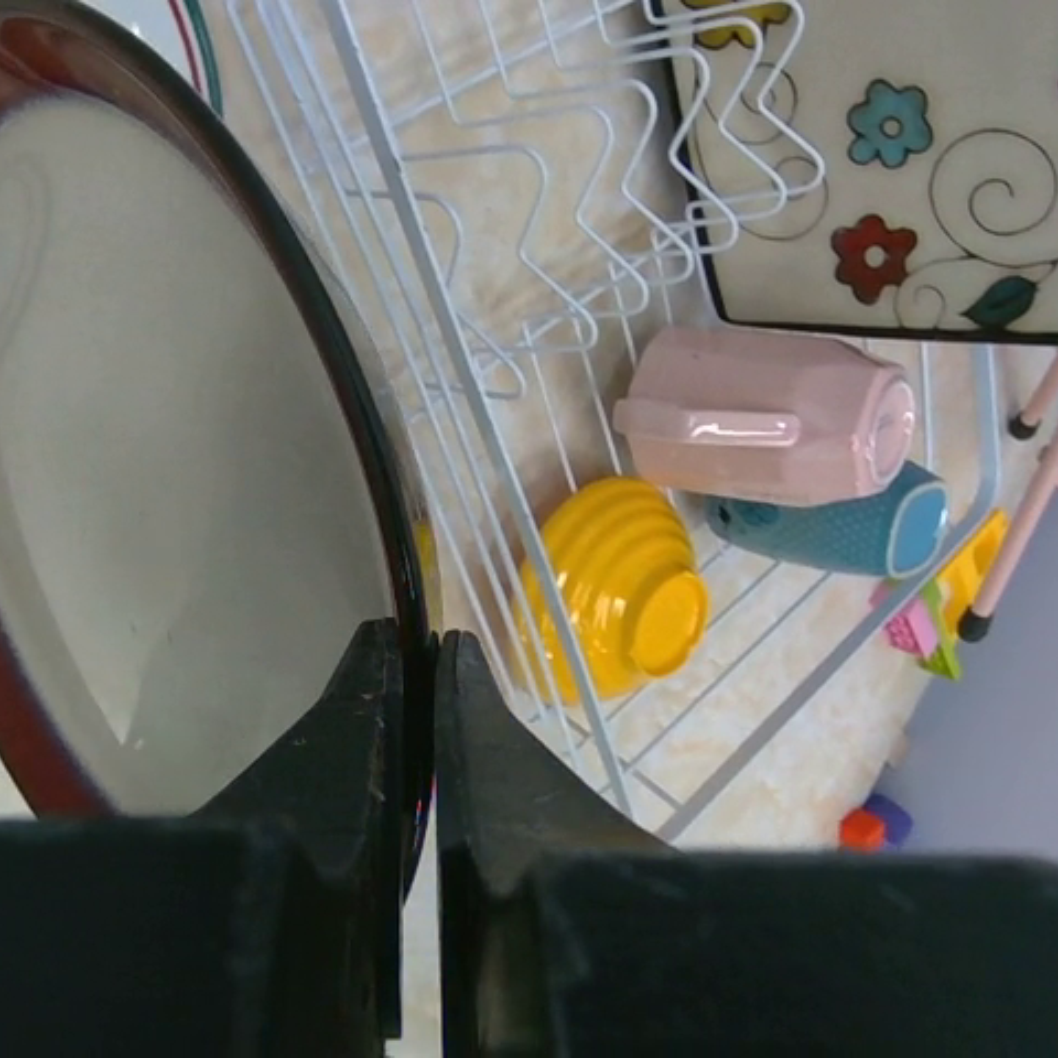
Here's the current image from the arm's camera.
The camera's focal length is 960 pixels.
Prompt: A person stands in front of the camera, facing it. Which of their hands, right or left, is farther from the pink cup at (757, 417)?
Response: right

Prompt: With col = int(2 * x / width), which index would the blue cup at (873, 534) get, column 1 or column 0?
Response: column 1

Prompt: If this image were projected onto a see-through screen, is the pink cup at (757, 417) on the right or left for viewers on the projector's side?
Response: right

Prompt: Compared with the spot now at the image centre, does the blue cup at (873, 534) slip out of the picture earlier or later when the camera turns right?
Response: later

